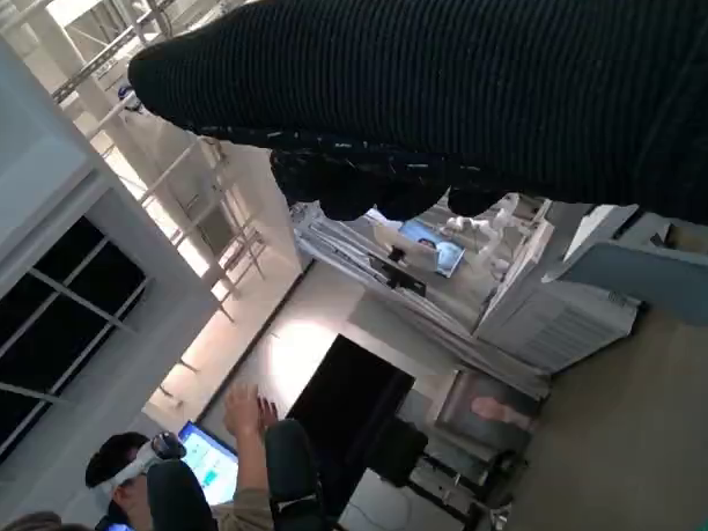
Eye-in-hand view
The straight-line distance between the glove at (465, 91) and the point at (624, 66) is 0.02 metres.
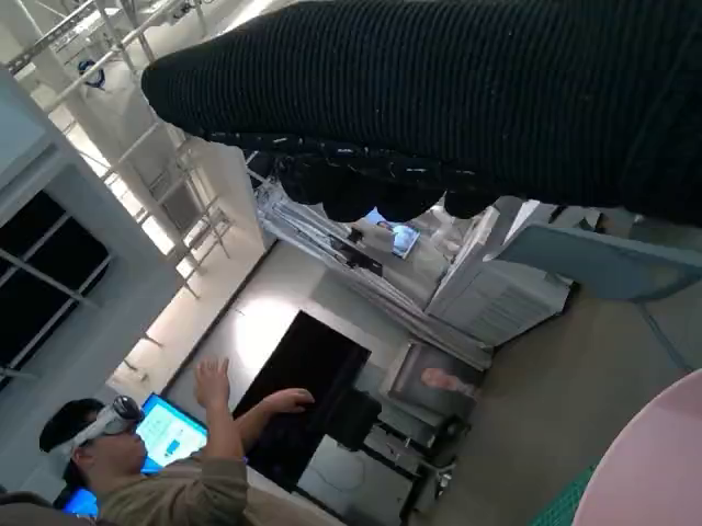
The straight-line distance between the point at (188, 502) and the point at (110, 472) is 0.25 metres.
